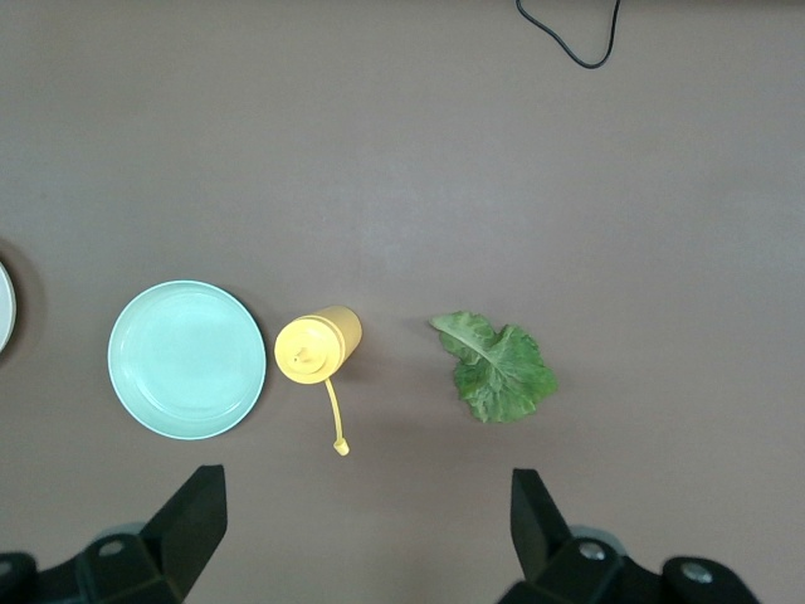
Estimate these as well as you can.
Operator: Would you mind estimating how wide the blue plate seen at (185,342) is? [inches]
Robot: 7.7 in.
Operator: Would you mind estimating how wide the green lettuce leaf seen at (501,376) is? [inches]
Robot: 4.3 in.
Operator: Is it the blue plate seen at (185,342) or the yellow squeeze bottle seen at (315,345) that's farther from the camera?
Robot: The blue plate.
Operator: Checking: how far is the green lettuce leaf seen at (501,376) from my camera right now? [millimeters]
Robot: 595 mm.
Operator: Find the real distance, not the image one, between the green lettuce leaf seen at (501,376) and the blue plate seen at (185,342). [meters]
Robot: 0.397 m.
